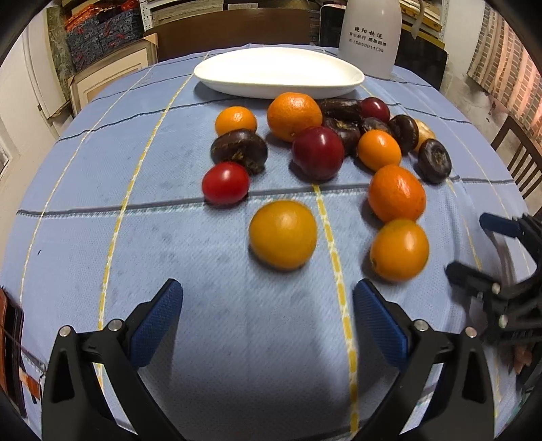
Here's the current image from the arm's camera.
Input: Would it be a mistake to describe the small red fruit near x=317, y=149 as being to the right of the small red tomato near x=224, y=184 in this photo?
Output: no
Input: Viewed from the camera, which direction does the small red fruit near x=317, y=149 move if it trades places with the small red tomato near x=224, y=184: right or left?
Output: left
